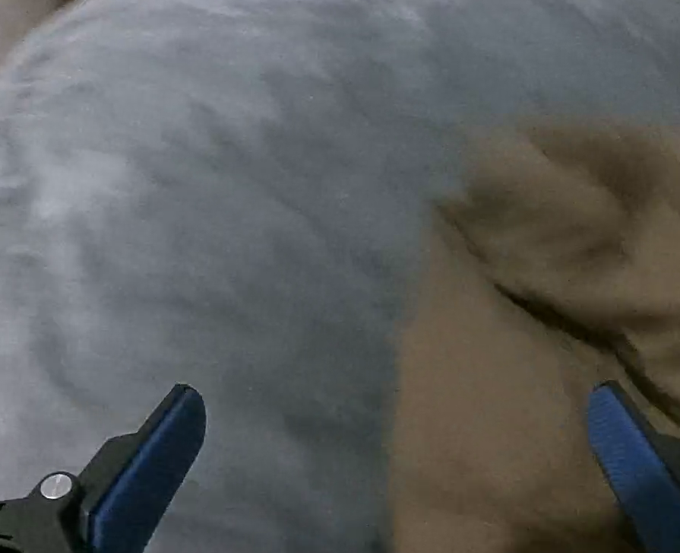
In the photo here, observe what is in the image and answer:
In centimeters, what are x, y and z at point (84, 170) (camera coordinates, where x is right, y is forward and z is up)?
(-22.9, 36.3, 9.1)

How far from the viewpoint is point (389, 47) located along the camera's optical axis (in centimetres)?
50.8

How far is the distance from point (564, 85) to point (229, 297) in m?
0.468

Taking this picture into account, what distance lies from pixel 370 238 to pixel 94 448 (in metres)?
0.220

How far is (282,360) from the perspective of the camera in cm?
25.8

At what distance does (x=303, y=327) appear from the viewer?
272mm

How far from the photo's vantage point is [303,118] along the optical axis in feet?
1.324

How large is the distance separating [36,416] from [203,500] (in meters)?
0.116

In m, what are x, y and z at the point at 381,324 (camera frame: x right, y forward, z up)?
(0.024, 0.275, -0.028)

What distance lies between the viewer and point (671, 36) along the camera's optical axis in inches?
27.21

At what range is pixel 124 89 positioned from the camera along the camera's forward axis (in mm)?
443

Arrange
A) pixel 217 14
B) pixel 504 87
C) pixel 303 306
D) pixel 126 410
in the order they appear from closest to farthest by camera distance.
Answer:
pixel 126 410 < pixel 303 306 < pixel 504 87 < pixel 217 14

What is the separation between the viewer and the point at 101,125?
1.322ft

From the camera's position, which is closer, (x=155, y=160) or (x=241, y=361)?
(x=241, y=361)

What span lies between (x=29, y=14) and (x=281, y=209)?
170.2 centimetres

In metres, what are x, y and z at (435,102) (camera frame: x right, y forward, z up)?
(0.093, 0.436, 0.174)

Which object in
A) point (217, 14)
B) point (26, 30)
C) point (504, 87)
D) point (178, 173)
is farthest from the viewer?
point (26, 30)

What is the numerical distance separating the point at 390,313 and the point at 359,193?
10.8 centimetres

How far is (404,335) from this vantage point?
267 mm

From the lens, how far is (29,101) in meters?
0.446

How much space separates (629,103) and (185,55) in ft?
1.803

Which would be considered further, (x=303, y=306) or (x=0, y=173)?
(x=0, y=173)
